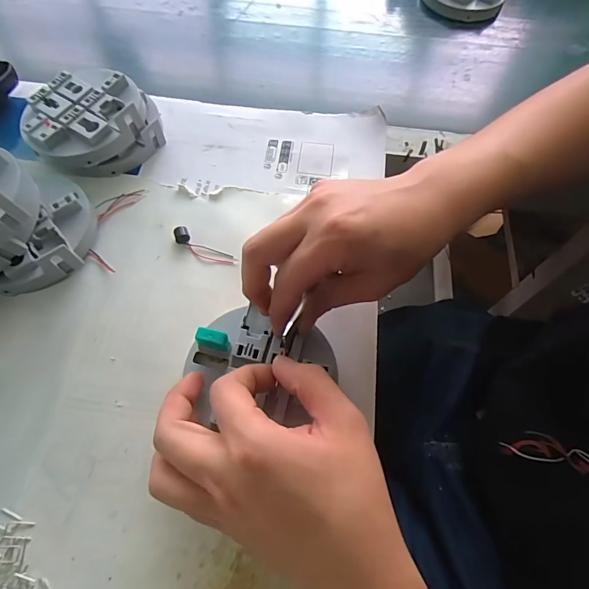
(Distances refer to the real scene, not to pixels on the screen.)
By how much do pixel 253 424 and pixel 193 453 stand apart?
3.8 cm

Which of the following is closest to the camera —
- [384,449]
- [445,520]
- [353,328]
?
[353,328]

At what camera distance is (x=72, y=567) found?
231 mm

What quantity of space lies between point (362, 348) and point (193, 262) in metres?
0.150

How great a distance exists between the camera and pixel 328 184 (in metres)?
0.258

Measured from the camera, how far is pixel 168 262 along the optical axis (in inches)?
12.61

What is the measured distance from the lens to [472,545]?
1.036ft

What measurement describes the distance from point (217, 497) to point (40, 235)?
0.237 metres

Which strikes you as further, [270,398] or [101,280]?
[101,280]

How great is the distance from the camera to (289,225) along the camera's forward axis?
234 millimetres

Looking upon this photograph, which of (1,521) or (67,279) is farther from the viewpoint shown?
(67,279)

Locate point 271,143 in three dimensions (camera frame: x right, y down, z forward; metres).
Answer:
(-0.022, -0.145, 0.381)

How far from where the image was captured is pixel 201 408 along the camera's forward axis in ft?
0.813

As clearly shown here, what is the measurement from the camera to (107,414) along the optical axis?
26.9 cm

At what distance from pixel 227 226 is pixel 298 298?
0.129 meters

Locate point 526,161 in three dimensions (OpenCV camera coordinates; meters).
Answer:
(0.151, -0.087, 0.259)

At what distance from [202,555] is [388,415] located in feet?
0.719

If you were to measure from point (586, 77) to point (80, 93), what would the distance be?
403mm

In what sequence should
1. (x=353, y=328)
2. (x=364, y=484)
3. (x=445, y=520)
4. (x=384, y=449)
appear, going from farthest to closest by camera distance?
(x=384, y=449), (x=445, y=520), (x=353, y=328), (x=364, y=484)

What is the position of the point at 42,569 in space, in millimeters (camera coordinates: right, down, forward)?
(-146, 160, 230)

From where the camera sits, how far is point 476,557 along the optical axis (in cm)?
30.9

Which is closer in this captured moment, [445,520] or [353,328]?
[353,328]

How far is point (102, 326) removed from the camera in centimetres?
29.4
